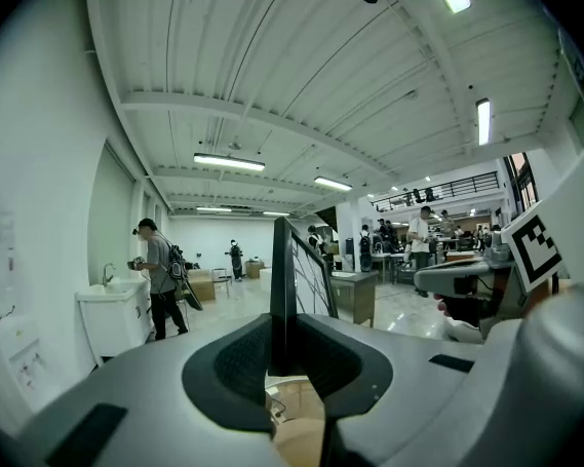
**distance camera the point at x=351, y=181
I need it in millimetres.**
4318 mm

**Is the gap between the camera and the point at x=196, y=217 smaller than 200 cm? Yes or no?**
no

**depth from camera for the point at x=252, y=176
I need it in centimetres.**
364.4 cm

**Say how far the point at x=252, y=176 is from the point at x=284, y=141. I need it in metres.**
1.458 m

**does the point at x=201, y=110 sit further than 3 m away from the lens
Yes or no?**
no

